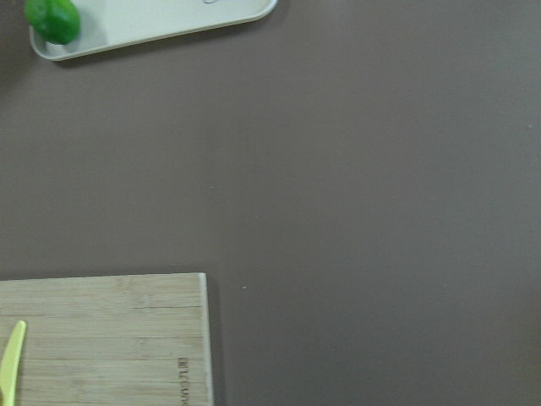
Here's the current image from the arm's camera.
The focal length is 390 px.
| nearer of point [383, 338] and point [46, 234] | Point [383, 338]. |
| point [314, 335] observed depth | 37.4 centimeters. |
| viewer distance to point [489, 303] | 34.6 centimeters. |
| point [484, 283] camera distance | 34.9 centimeters. |
